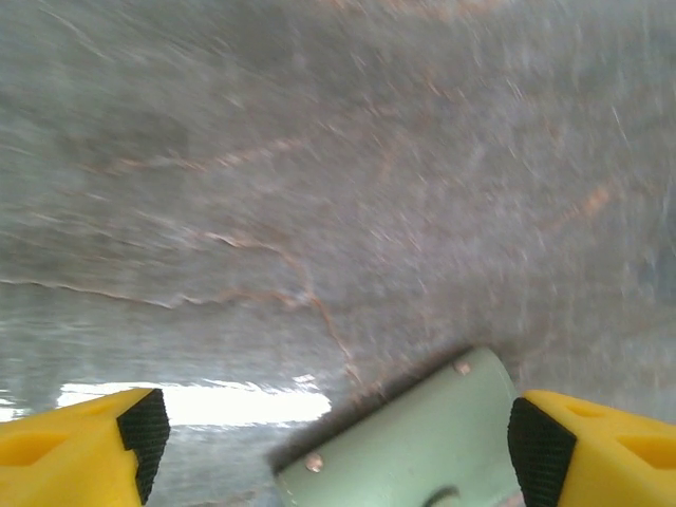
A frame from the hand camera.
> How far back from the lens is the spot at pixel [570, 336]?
~22.1 centimeters
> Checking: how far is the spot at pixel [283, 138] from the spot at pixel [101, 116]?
~5.2 centimeters
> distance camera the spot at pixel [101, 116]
~11.1 centimeters
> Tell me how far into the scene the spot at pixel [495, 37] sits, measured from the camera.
~15.9 centimeters
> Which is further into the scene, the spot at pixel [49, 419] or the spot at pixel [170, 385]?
the spot at pixel [170, 385]
